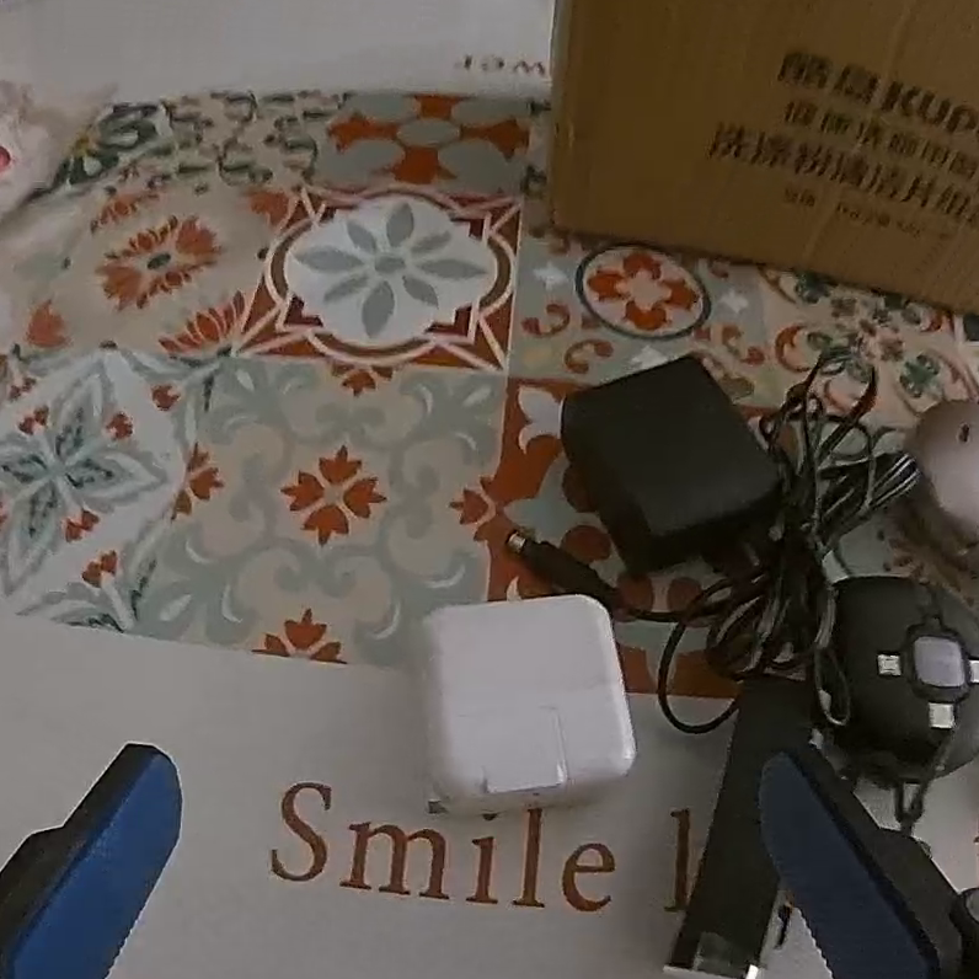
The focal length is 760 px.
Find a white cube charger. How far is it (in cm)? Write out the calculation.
Location: (528, 720)
Endpoints: (514, 601), (536, 804)
Size in the image = sqrt((536 - 514)^2 + (804 - 601)^2) = 204 px
Real size ≈ 4.4 cm
Distance = focal length * real size / size in the image = 760 * 4.4 / 204 = 16.4 cm
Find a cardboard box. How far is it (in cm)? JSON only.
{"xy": [801, 65], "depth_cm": 18.1}
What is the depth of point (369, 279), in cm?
25.6
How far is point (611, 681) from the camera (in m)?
0.158
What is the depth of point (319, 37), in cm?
36.9
